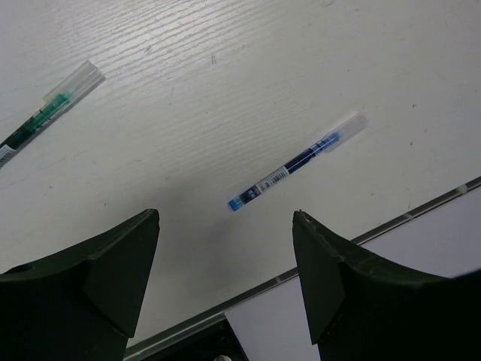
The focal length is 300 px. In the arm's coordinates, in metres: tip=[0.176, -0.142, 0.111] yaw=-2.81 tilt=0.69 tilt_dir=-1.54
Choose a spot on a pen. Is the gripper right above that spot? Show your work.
Pen: at (351, 127)
Spot straight below the gripper: (200, 176)
Error right in the picture ≈ 0.135 m
Error up in the picture ≈ 0.039 m
Picture right, in the arm's axes = (cos(yaw), sin(yaw)) = (cos(-2.81), sin(-2.81)) = (-0.946, -0.326)
Picture up, in the arm's axes = (-sin(yaw), cos(yaw)) = (0.326, -0.946)
Move = error right · picture right + error up · picture up = 0.135 · (-0.946, -0.326) + 0.039 · (0.326, -0.946) = (-0.115, -0.081) m
Goal = tip + move = (0.176, -0.142) + (-0.115, -0.081) = (0.061, -0.223) m
Length of the move = √((-0.115)² + (-0.081)²) = 0.141 m
Lined up (within 0.02 m)? 0.141 ≥ 0.02, so no
